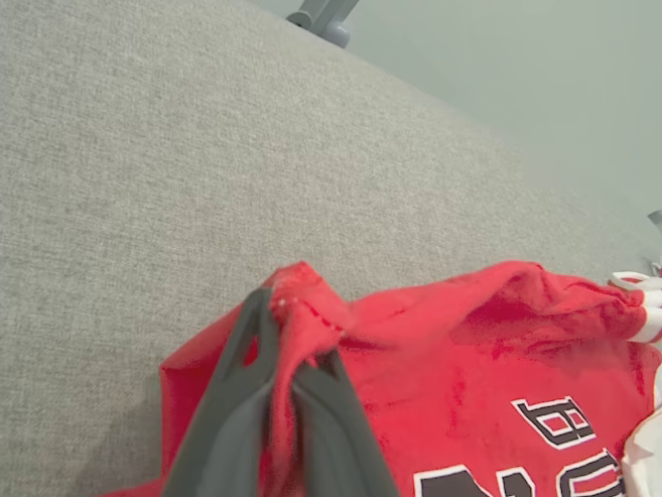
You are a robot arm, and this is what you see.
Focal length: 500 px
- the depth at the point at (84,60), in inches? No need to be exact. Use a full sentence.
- From the viewpoint of this photo, the point at (84,60) is 8 inches away.
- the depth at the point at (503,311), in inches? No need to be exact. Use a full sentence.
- From the viewpoint of this photo, the point at (503,311) is 11 inches away.
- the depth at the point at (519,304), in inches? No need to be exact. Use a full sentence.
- From the viewpoint of this photo, the point at (519,304) is 11 inches away.
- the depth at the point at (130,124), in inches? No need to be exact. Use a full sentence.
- From the viewpoint of this photo, the point at (130,124) is 8 inches away.
